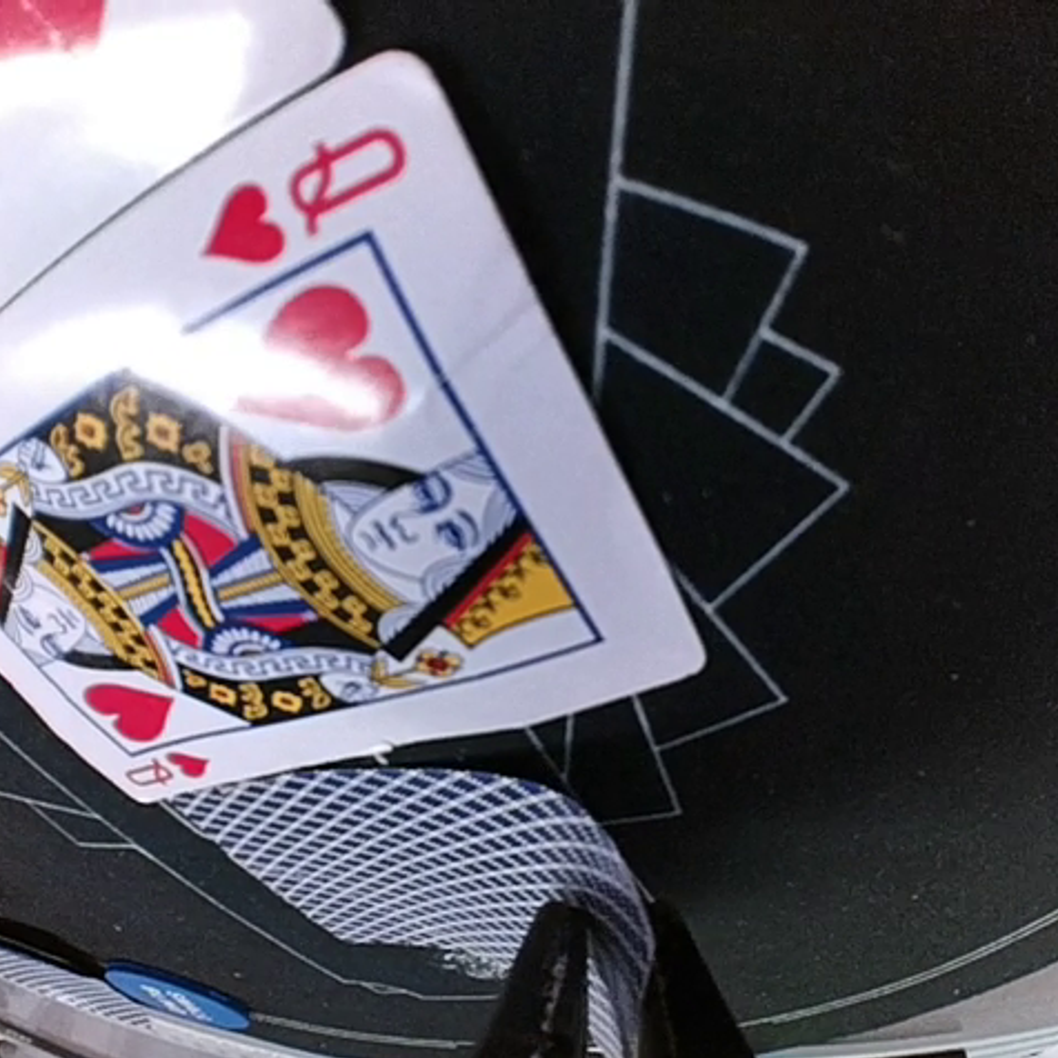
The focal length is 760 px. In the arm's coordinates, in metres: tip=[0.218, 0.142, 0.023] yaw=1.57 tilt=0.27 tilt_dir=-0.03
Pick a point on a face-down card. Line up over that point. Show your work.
Face-down card: at (410, 856)
Spot straight below the gripper: (606, 932)
Offset right in the picture ~ -0.028 m
Offset up in the picture ~ 0.000 m
Picture right, in the arm's axes = (cos(yaw), sin(yaw)) = (cos(1.57), sin(1.57)) = (0.001, 1.000)
Picture up, in the arm's axes = (-sin(yaw), cos(yaw)) = (-1.000, 0.001)
Move = offset right * picture right + offset up * picture up = -0.028 * (0.001, 1.000) + 0.000 * (-1.000, 0.001) = (0.000, -0.028) m
Target = tip + move = (0.218, 0.142) + (0.000, -0.028) = (0.218, 0.114) m
Length of the move = sqrt(0.000**2 + (-0.028)**2) = 0.028 m
Lined up to begin with (within 0.02 m)? 0.028 >= 0.02, so no
